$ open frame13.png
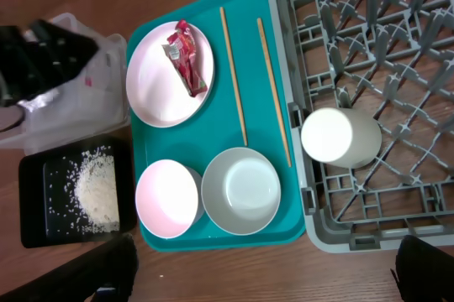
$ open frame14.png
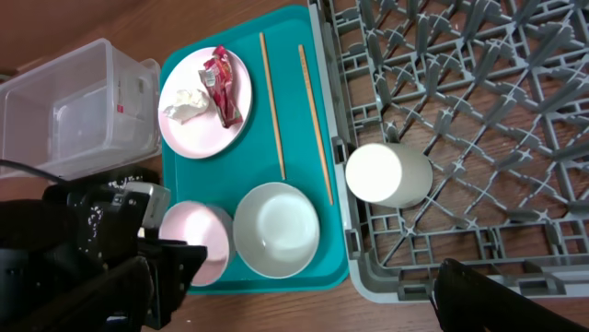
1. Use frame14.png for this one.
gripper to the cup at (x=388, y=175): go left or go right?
right
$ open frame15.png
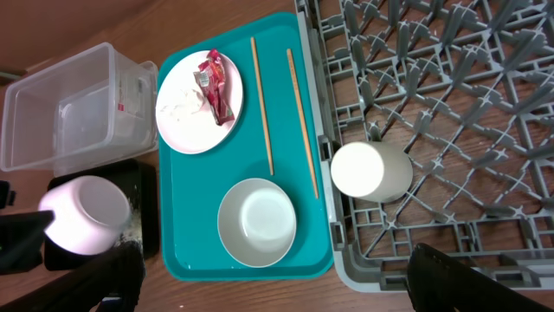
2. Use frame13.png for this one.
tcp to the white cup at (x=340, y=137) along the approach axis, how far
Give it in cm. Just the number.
18.0
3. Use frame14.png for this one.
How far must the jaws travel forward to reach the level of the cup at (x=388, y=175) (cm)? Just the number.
17.5
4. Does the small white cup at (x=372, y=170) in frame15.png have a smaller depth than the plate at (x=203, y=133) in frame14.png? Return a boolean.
True
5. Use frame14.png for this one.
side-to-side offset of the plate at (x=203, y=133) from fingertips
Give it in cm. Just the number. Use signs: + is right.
-14.9
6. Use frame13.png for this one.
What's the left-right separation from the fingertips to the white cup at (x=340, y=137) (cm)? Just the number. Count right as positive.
7.3
